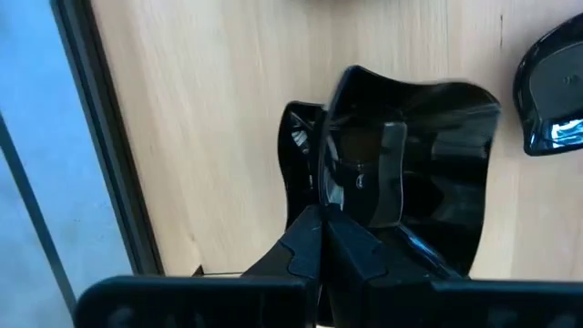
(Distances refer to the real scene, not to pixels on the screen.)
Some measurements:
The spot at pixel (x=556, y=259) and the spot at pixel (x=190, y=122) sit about 0.312 meters from each other.
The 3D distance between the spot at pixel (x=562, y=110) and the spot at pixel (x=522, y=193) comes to 0.065 meters.
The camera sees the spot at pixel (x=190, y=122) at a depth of 0.247 meters.
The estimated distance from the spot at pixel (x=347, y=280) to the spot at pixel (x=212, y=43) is 0.214 meters.
